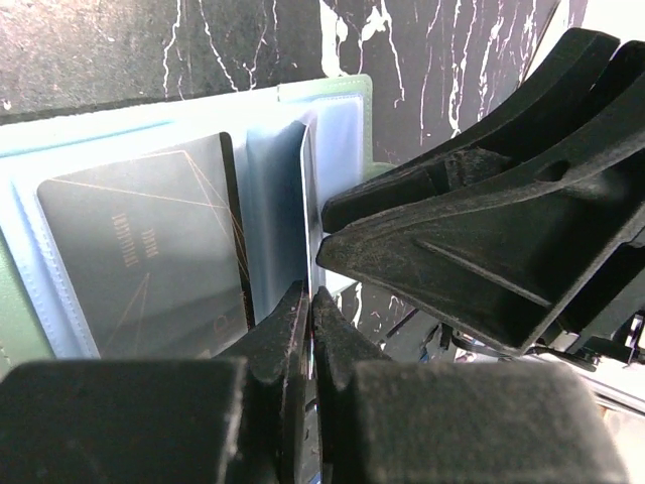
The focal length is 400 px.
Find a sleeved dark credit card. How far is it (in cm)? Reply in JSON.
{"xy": [146, 227], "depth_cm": 10.4}
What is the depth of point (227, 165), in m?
0.120
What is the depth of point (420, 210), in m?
0.129
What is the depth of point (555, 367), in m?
0.035
